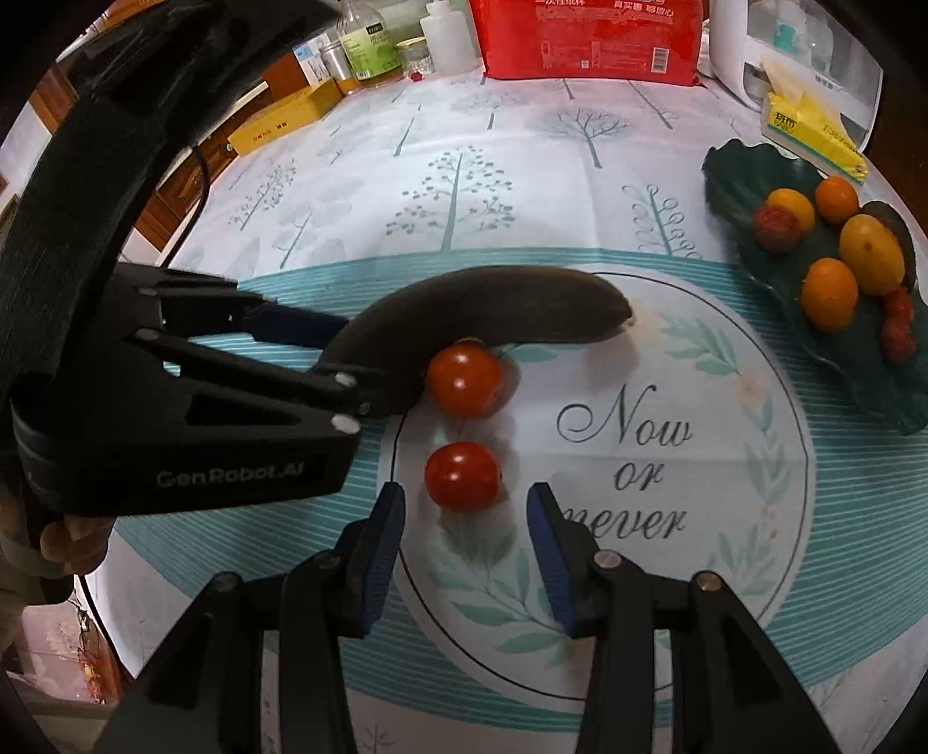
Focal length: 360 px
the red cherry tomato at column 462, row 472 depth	0.118 m
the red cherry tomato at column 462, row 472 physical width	0.027 m
